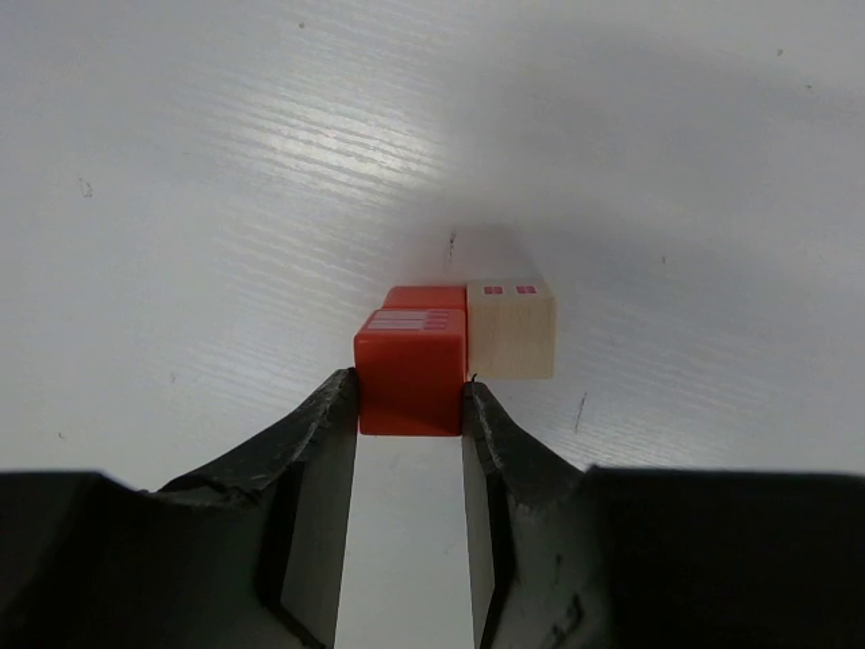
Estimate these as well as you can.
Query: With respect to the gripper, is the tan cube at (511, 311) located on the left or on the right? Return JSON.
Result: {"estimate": "right"}
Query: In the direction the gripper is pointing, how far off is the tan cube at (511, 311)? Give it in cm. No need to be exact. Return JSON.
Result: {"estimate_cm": 4}
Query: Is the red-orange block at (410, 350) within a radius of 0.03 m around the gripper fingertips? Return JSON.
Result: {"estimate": true}
